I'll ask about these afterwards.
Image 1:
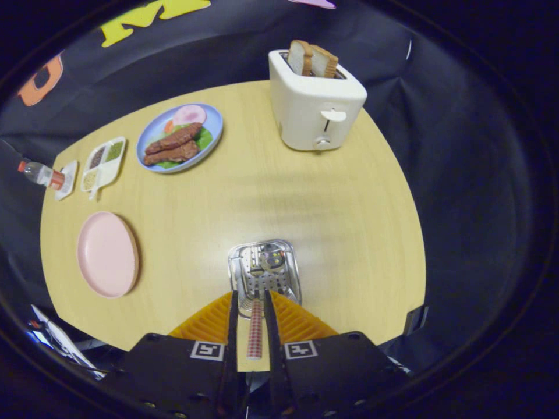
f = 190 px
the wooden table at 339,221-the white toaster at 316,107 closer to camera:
The white toaster
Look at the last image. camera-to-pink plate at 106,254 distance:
26 centimeters
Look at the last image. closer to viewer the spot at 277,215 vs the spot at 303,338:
The spot at 303,338
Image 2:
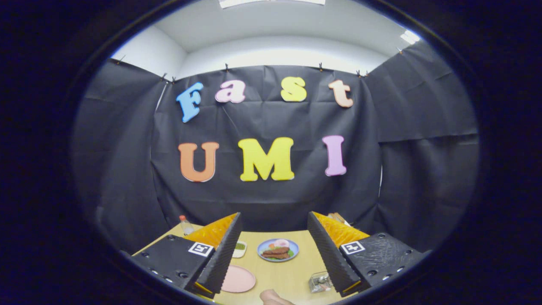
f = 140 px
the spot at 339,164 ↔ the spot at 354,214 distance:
49 centimeters
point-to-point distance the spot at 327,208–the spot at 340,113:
82 centimeters
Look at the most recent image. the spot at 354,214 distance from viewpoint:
81 centimeters
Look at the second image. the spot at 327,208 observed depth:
85 centimeters
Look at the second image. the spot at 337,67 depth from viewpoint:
91 centimeters
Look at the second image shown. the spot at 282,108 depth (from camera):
91 centimeters
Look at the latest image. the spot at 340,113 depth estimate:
90 centimeters
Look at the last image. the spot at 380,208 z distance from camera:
71 centimeters
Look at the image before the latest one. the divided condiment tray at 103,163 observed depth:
31 centimeters
